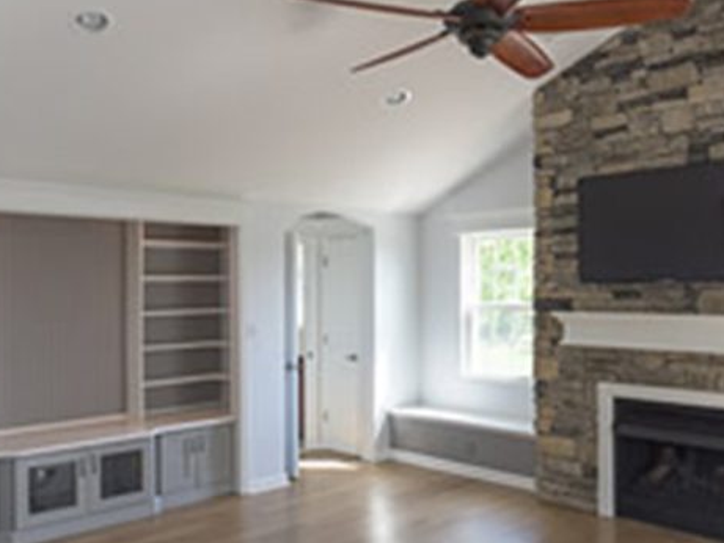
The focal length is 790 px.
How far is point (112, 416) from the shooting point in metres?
6.08

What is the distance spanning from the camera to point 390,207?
282 inches

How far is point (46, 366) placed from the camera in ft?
18.9

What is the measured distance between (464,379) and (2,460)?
3814 mm

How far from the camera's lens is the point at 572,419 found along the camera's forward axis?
221 inches

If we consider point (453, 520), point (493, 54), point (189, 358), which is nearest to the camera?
point (493, 54)

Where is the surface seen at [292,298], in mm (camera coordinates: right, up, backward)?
(-565, -227, -6580)

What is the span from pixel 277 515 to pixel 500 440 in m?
1.90

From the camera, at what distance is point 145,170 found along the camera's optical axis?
5430mm

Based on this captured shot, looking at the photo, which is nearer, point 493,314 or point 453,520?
point 453,520

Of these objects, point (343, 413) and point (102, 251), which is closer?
point (102, 251)

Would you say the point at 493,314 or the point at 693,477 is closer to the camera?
the point at 693,477

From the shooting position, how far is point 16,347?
18.4ft

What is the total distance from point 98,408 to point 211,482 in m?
1.01

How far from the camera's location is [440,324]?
7.38 m

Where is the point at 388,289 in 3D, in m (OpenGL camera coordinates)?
(0.25, -0.17, -7.26)

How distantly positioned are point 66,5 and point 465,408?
4.77m

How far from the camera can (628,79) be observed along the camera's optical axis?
17.4 feet

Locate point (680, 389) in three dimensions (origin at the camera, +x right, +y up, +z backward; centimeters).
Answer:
(205, -76, -498)

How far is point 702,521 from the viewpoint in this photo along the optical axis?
4.89m

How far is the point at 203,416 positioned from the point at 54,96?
2698 mm

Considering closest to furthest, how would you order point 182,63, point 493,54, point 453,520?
point 493,54 < point 182,63 < point 453,520

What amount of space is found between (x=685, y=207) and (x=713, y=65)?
90 cm
